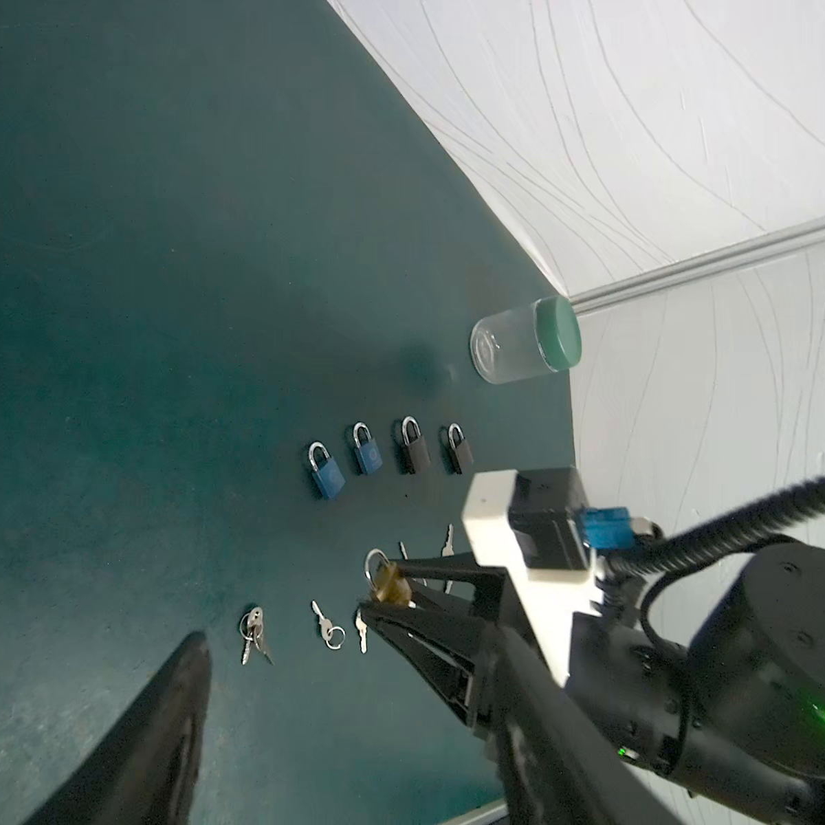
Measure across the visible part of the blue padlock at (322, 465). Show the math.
True size: about 4.3 cm
Endpoints: (311, 444), (337, 494)
Apparent size = sqrt((337 - 311)^2 + (494 - 444)^2) = 56 px
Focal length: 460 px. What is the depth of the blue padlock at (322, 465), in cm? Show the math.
Distance = focal length * true size / apparent size = 460 * 4.3 / 56 = 35.3 cm
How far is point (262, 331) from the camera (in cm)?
36.0
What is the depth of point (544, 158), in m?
0.66
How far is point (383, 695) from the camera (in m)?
0.39
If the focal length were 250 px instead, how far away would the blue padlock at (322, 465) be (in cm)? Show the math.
Distance = focal length * true size / apparent size = 250 * 4.3 / 56 = 19.2 cm
